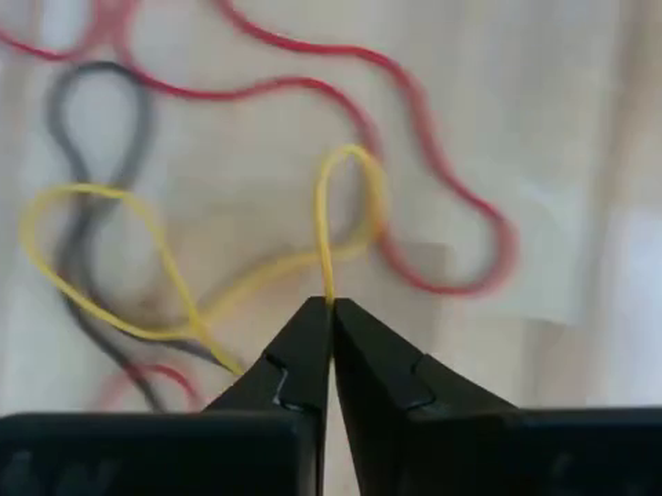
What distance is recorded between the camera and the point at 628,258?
155 millimetres

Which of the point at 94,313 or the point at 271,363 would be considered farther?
the point at 94,313

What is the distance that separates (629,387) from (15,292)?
0.200 meters

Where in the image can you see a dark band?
[94,126]

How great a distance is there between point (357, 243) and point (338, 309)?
0.146 feet

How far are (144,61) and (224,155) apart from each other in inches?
1.44

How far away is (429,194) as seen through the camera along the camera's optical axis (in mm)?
145

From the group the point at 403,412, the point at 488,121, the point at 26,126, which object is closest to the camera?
the point at 403,412

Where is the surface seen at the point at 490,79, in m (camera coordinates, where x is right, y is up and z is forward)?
(0.050, 0.054, 0.146)

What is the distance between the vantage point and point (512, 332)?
5.95 inches

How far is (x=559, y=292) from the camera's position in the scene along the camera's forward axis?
0.153 m

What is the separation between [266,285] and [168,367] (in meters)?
0.040

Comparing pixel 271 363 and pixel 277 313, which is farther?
pixel 277 313

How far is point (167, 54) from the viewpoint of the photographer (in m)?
0.131

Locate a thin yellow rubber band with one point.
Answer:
(155, 269)

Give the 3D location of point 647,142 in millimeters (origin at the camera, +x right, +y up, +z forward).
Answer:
(103, 35, 154)

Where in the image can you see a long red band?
[428, 135]

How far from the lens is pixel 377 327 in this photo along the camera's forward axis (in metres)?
0.091

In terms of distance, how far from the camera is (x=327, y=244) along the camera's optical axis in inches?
5.55

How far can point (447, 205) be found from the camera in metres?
0.146
